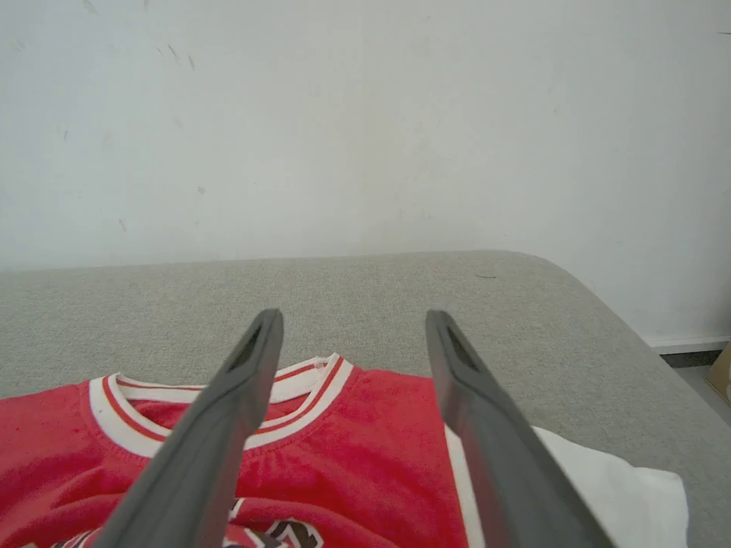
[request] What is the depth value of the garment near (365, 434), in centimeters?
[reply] about 20.5 cm
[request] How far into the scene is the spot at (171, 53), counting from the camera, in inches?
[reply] about 16.2 in
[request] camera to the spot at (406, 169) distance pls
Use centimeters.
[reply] about 50.5 cm
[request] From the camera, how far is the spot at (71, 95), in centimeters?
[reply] about 42.7 cm
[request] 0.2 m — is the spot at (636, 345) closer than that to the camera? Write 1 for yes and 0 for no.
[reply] 0
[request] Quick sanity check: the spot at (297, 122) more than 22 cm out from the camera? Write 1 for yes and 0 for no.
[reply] 1
